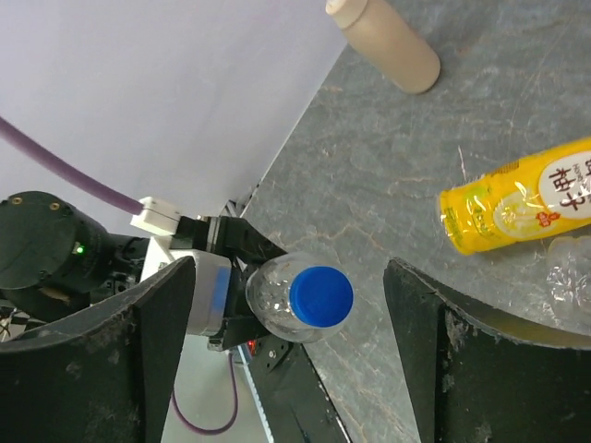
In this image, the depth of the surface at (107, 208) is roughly 0.736 m.
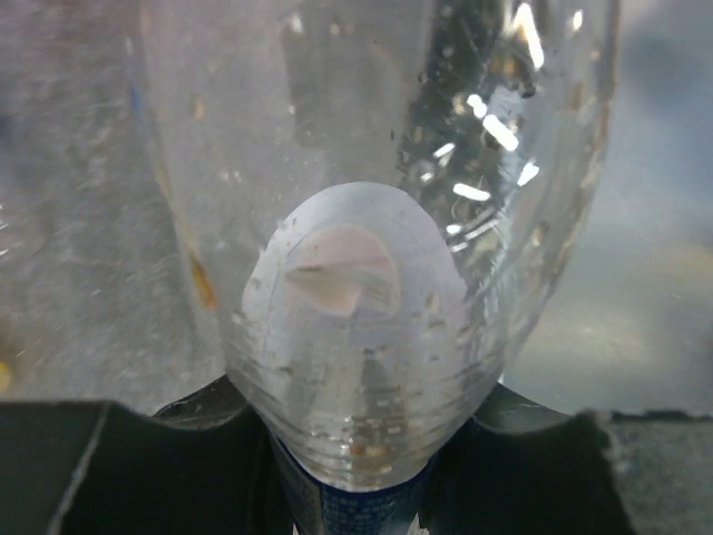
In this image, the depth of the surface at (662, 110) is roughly 0.530 m.
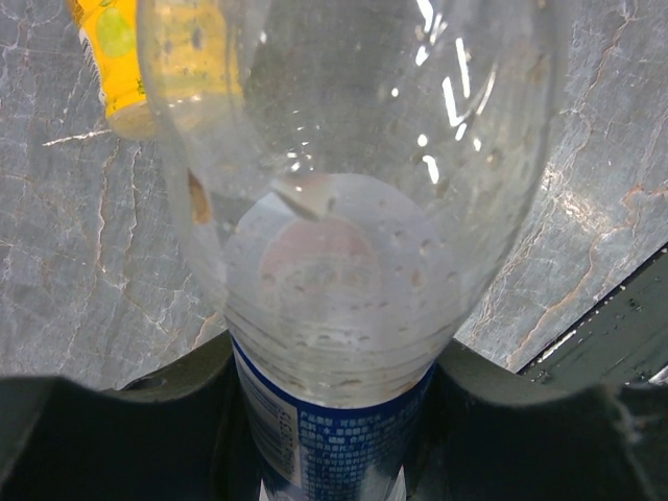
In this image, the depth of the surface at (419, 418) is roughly 0.092 m.
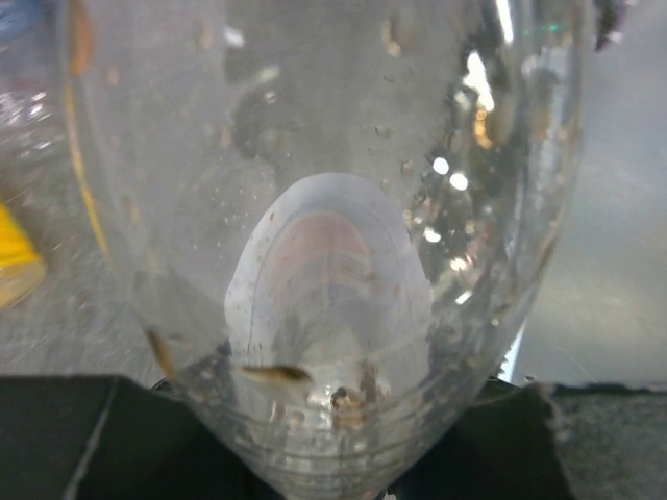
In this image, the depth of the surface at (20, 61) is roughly 0.298 m.
